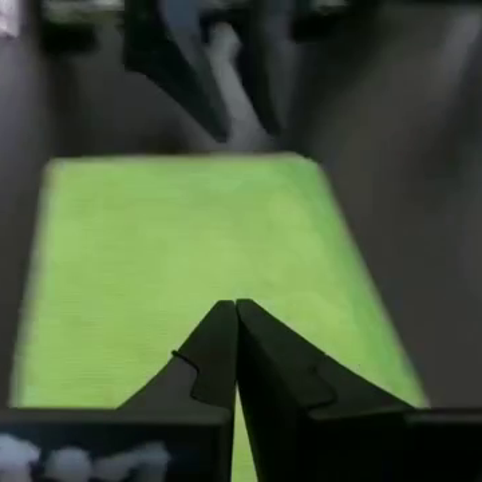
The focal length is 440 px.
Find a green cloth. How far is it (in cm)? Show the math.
Location: (176, 233)
Opposite edges: (29, 281), (368, 279)
Size in the image = √((368 - 29)² + (281 - 279)²) = 339 px
Physical size ≈ 16.5 cm
Distance = focal length · physical size / size in the image = 440 · 16.5 / 339 = 21.4 cm
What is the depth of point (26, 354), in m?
0.186
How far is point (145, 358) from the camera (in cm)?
18.5
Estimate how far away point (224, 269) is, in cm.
21.5
